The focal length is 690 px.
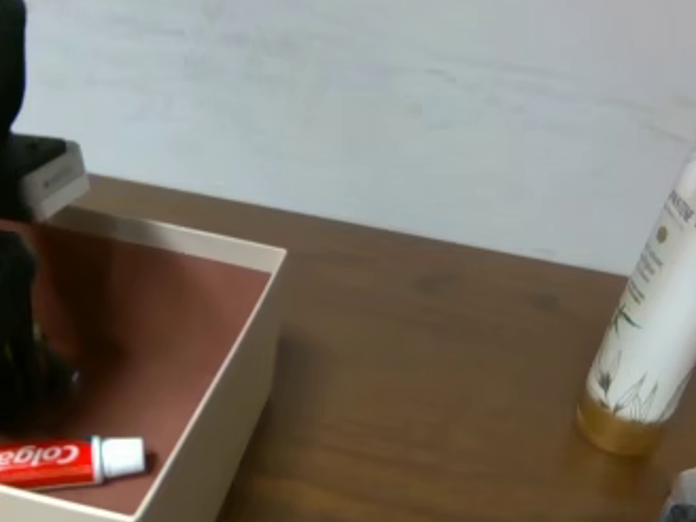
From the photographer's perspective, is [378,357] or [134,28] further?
[134,28]

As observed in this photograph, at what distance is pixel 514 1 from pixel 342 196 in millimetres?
203

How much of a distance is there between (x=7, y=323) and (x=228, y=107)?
363 millimetres

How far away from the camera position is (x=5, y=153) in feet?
0.922

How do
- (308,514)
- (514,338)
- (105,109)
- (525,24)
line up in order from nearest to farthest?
1. (308,514)
2. (514,338)
3. (525,24)
4. (105,109)

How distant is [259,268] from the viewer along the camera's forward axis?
1.148 ft

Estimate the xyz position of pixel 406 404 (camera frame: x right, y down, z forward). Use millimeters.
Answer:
(34, 84, 399)

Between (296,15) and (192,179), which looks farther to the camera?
(192,179)

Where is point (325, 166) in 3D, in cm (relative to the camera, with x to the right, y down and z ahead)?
(-2.0, -8.0, 59.7)

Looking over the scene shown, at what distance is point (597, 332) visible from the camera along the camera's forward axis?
506 millimetres

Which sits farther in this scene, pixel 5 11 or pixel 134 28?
pixel 134 28

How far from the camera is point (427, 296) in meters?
0.520

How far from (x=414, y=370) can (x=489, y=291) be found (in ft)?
0.447

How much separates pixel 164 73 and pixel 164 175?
3.58 inches

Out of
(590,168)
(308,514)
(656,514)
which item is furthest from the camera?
(590,168)

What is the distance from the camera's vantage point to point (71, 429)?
0.336 m

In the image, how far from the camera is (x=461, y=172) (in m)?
0.582

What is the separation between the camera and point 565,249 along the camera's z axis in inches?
23.51

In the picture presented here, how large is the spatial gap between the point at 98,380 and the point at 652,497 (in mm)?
304

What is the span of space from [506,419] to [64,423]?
244 millimetres

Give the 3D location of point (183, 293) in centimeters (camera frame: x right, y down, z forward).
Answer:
(-8.8, 1.8, 36.4)

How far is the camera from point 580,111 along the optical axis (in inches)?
21.54

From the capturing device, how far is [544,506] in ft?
1.120
